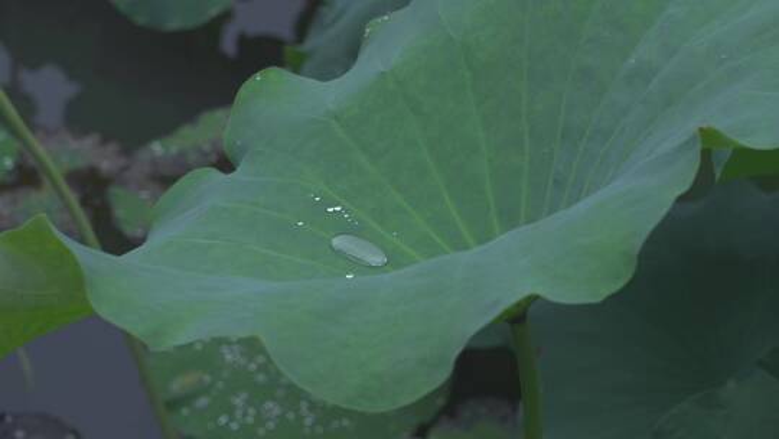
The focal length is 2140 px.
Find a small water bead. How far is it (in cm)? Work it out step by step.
Location: (359, 250)
Endpoints: (331, 240), (387, 260)
Size in the image = sqrt((387 - 331)**2 + (260 - 240)**2) = 59 px
Physical size ~ 3.0 cm
Distance = focal length * physical size / size in the image = 2140 * 3.0 / 59 = 108.8 cm
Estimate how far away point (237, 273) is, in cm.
104.0
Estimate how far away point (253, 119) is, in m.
1.208
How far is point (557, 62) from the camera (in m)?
1.140
